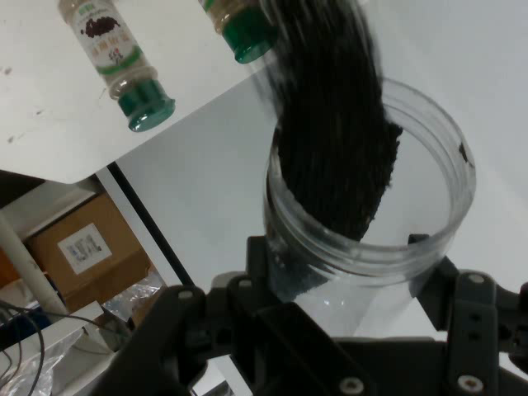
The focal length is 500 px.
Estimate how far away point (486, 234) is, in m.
1.022
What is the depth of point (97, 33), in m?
0.346
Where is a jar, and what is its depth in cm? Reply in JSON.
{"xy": [107, 40], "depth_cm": 34.6}
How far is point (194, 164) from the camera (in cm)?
106.5
